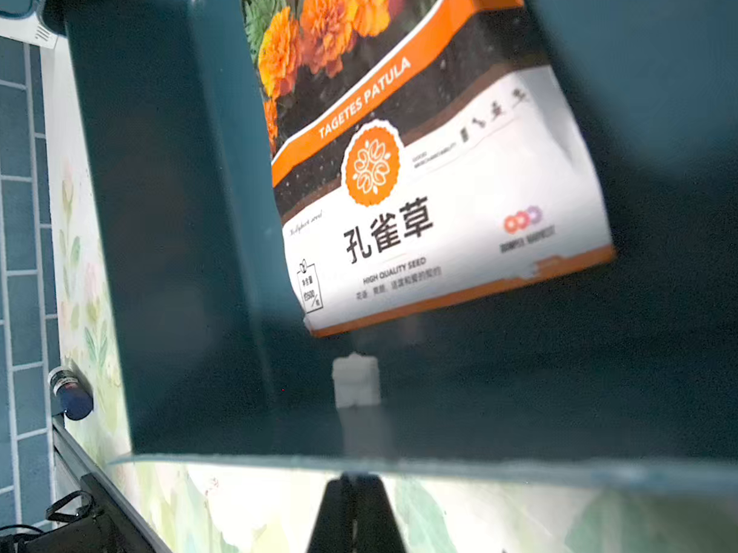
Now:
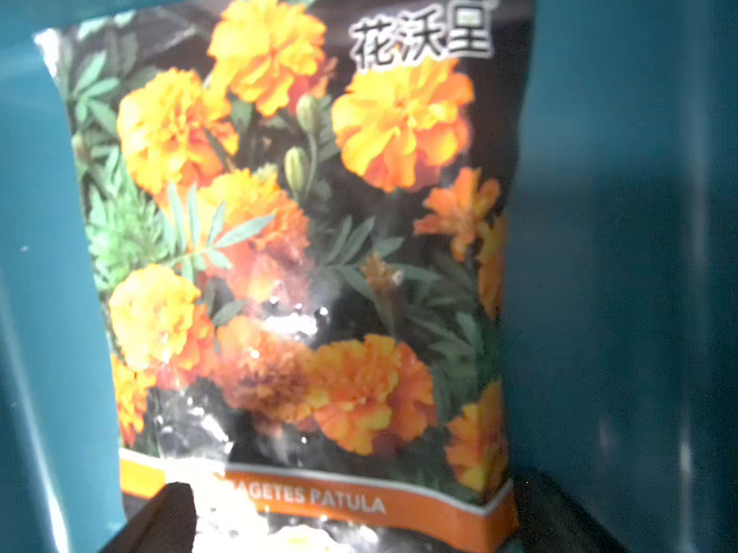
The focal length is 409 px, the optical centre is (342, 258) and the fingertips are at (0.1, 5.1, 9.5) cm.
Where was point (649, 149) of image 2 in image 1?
out of view
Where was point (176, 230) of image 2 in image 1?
out of view
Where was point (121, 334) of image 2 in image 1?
[264, 80]
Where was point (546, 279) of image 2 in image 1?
out of view
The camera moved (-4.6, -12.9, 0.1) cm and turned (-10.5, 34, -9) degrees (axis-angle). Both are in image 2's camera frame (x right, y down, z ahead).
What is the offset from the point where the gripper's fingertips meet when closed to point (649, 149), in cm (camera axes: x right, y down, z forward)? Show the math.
Match in image 1: out of view, so can't triangulate
Estimated depth ≈ 8.2 cm
Right of the camera = (x - centre x) * depth / focal length = (649 - 342) * 8.2 / 409 = 6.2 cm
Down from the camera = (y - centre y) * depth / focal length = (149 - 258) * 8.2 / 409 = -2.2 cm
From the fingertips = (right, down, depth) - fingertips = (6.2, -2.2, 8.2) - (0.1, 5.1, 9.5) = (6.1, -7.3, -1.3) cm
Would the fingertips close on that exact spot? no
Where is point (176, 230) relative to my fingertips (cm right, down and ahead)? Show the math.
Match in image 1: out of view, so can't triangulate
Estimated depth ≈ 9.3 cm
Right of the camera = (x - centre x) * depth / focal length = (176 - 342) * 9.3 / 409 = -3.8 cm
Down from the camera = (y - centre y) * depth / focal length = (230 - 258) * 9.3 / 409 = -0.6 cm
From the fingertips = (right, down, depth) - fingertips = (-3.8, -0.6, 9.3) - (0.1, 5.1, 9.5) = (-3.9, -5.7, -0.2) cm
Would the fingertips close on that exact spot? no
